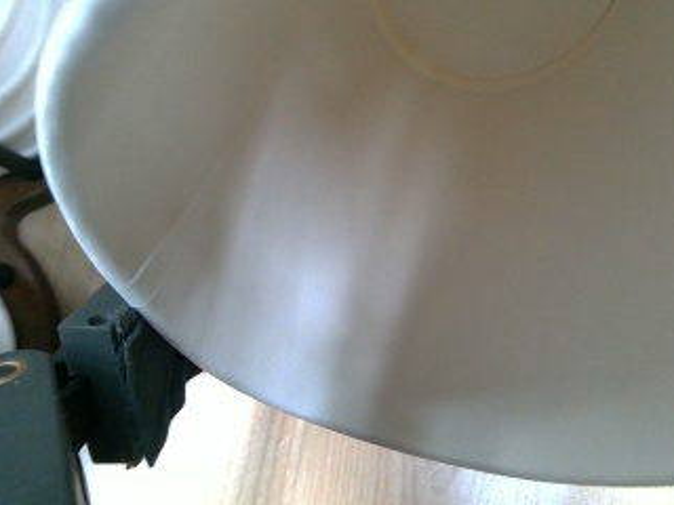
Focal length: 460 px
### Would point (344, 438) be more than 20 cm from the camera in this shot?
nope

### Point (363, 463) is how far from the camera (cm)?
about 16.0 cm

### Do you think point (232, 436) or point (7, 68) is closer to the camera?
point (7, 68)

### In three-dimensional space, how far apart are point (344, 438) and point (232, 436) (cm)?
about 3.9 cm

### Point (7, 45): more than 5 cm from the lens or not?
yep

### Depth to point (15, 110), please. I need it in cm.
about 13.8 cm

